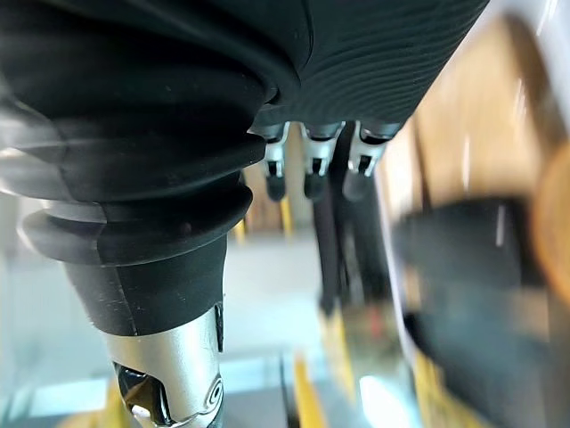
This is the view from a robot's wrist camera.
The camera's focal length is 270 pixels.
- In this image, is the spot at pixel (142, 117) over 9.9 cm away from the camera?
= No.
- Where along the depth axis is the spot at pixel (280, 72), counting from the camera in centimetres?
= 6.8
- The spot at pixel (94, 251) to the spot at pixel (193, 254), how far in centimetres?
= 2.1
- Give the depth of the spot at pixel (390, 74) relative to the camera. Use centimetres.
= 8.2
- Judging by depth only, is the spot at pixel (355, 159) nearer to the viewer than the spot at pixel (193, 254)?
= No.
- From the camera, how far is the spot at pixel (396, 45) in centimetres?
= 7.1
- What's the z-distance of the spot at pixel (94, 251) from the camera in centimetres?
= 5.5
